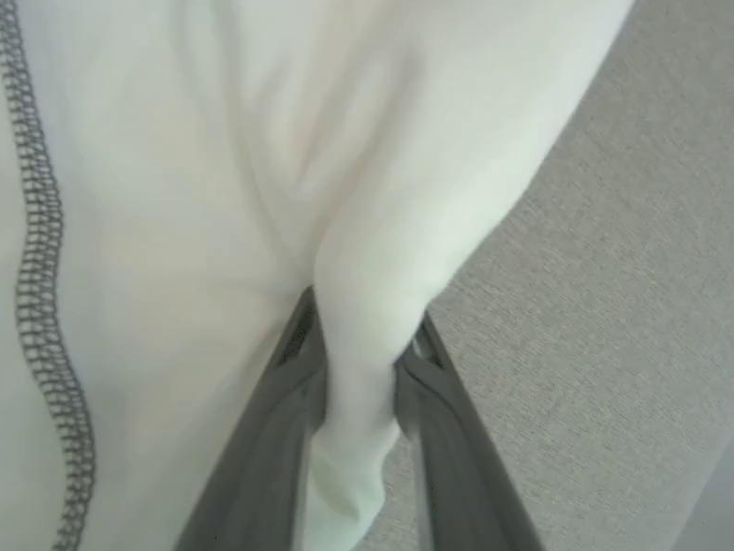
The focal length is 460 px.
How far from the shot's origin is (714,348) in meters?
0.229

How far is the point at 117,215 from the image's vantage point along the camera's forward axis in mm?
105

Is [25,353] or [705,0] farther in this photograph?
[705,0]

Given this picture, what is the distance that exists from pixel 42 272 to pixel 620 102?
0.669 ft

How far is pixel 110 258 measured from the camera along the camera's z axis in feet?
0.348

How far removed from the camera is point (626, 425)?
20.6 centimetres

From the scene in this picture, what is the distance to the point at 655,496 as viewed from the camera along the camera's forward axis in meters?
0.222

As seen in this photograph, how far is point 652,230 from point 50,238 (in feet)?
0.709

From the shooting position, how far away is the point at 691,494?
236 mm

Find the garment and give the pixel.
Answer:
(164, 154)

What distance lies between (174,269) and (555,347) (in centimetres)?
14.3

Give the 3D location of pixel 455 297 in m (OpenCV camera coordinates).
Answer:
(0.030, 0.007, 0.162)

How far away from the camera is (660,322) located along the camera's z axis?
0.208 meters

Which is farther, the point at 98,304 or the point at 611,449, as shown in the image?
the point at 611,449

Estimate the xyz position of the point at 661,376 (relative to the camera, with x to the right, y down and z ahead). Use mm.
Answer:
(130, 45, 212)

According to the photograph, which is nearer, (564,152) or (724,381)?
(564,152)

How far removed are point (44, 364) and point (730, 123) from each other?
0.933 feet

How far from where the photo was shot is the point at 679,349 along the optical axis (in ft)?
0.708
